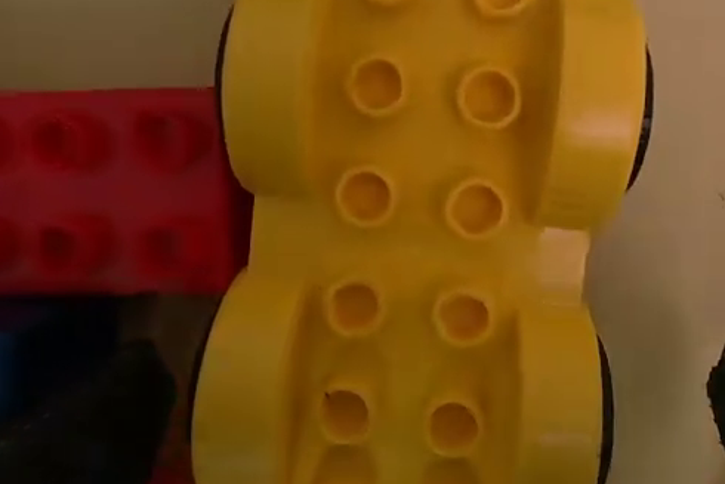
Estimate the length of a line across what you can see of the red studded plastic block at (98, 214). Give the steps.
True span ≈ 3.1 cm
Opposite edges: (98, 91), (99, 292)
Apparent span = √((99 − 98)² + (292 − 91)²) = 201 px
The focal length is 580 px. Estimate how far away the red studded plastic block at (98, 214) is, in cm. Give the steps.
Depth = focal length × true span / apparent span = 580 × 3.1 / 201 = 8.9 cm
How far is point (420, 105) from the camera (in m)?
0.082
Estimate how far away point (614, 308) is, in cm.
10.4
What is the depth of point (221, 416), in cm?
7.6
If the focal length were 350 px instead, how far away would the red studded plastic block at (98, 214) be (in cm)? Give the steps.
Depth = focal length × true span / apparent span = 350 × 3.1 / 201 = 5.4 cm
